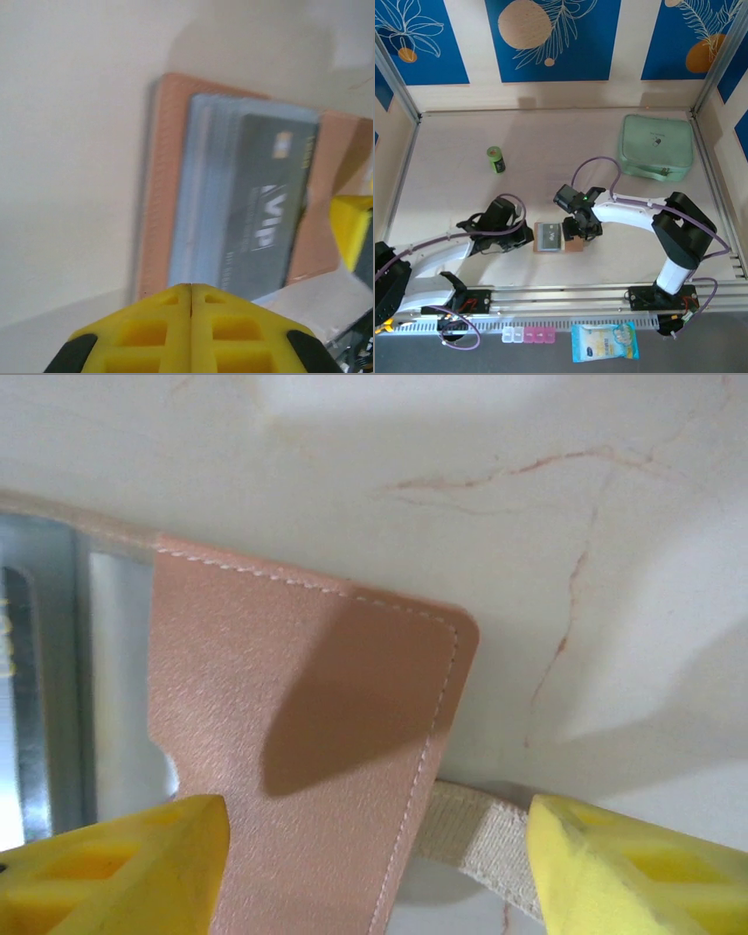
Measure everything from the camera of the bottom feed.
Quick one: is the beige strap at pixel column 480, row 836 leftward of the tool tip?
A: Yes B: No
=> B
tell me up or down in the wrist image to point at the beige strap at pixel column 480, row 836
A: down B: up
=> A
